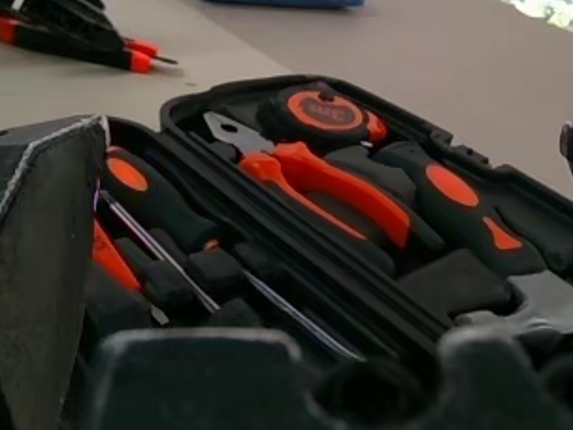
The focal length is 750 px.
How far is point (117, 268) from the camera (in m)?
0.283
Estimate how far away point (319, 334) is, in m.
0.273
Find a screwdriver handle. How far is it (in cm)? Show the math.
Pixel: (138, 187)
Endpoints: (139, 219), (171, 184)
Size in pixels = sqrt((171 - 139)**2 + (219 - 184)**2) = 47 px
Physical size ~ 2.1 cm
Distance = focal length * physical size / size in pixels = 750 * 2.1 / 47 = 33.5 cm
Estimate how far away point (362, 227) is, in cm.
33.3
